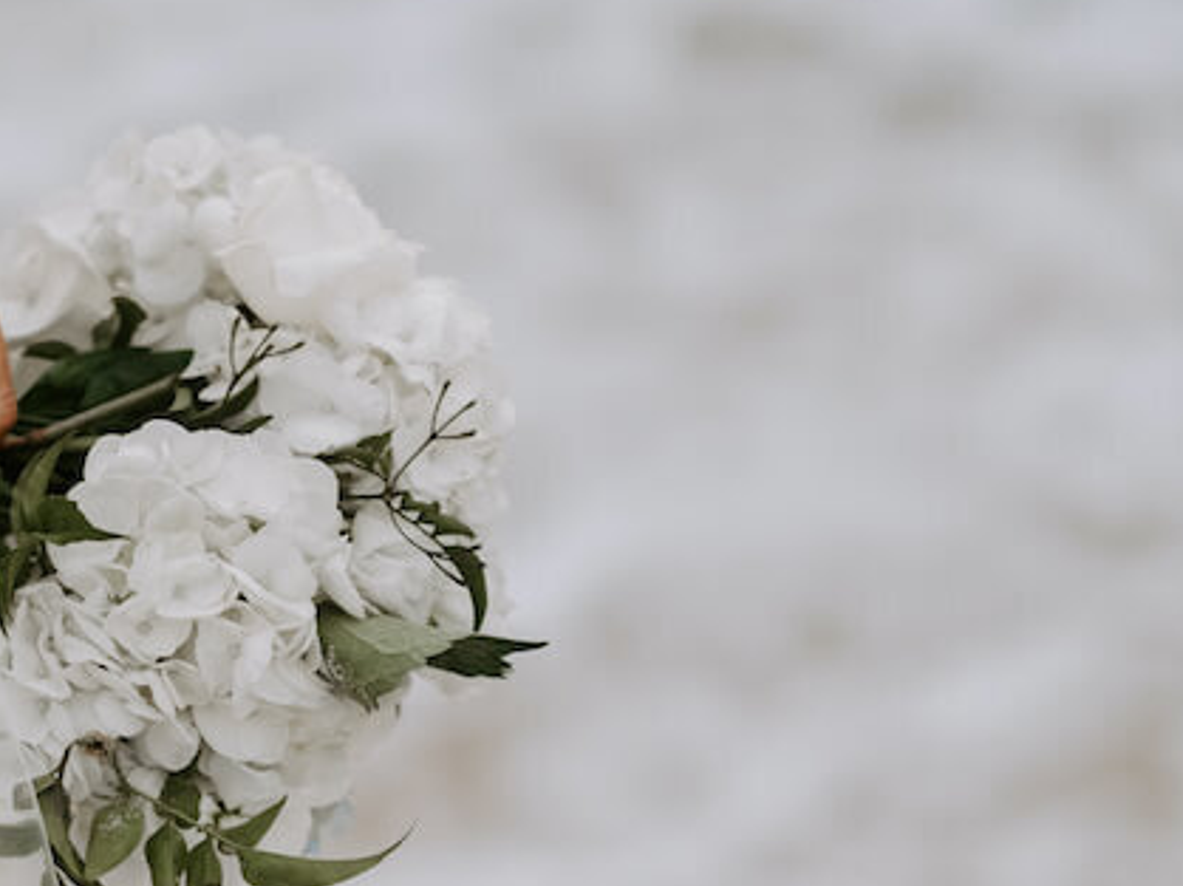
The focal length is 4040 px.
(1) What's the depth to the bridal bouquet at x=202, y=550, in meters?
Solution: 1.262 m
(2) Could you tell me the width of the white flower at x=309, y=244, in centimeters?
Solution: 5.2 cm
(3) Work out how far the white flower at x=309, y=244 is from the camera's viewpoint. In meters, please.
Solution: 1.339 m
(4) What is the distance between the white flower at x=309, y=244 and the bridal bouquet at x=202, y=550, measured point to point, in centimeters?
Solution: 13.3 cm
